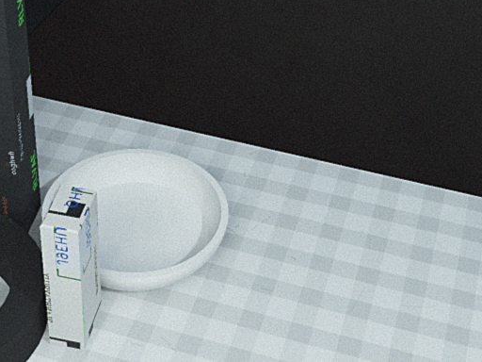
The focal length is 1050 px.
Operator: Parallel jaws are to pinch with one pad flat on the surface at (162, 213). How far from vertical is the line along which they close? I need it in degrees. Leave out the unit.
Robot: 0
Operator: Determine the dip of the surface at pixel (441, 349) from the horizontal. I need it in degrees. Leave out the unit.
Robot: 0
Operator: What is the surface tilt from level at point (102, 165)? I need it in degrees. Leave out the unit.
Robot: 77
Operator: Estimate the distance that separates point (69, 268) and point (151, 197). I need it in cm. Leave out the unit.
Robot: 12
